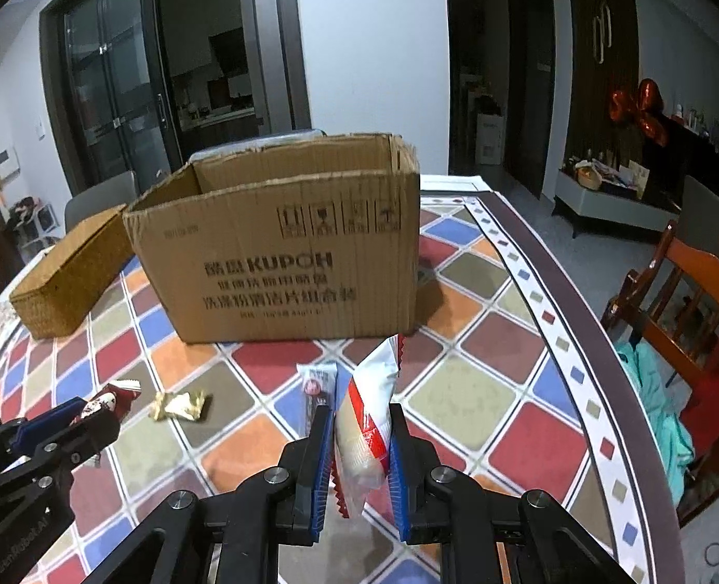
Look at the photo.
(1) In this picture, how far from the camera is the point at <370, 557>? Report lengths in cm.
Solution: Approximately 14.2cm.
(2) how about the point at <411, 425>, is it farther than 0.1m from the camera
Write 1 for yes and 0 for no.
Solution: 1
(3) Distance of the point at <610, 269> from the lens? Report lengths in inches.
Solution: The point at <610, 269> sits about 63.0in away.
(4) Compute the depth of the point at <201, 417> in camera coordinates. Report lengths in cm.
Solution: The camera is 22.7cm from the point at <201, 417>.
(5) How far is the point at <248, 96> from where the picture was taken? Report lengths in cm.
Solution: Its depth is about 296.7cm.
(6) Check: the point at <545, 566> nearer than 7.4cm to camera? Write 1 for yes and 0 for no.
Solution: 1
